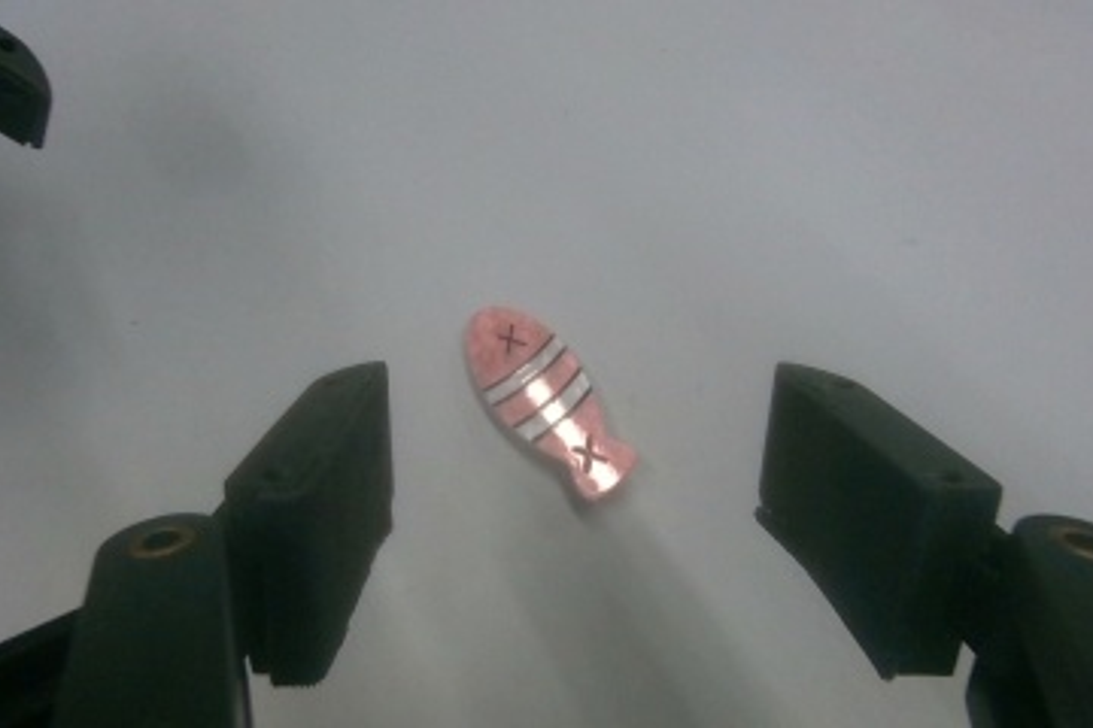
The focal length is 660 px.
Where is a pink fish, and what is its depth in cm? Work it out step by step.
Position in the image: (532, 386)
Opposite edges: (471, 324), (624, 476)
Size in the image = √((624 − 471)² + (476 − 324)²) = 216 px
True size ≈ 5.6 cm
Distance from the camera = focal length × true size / size in the image = 660 × 5.6 / 216 = 17.1 cm
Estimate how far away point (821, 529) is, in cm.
8.5
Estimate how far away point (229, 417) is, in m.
0.159
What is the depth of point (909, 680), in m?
0.127
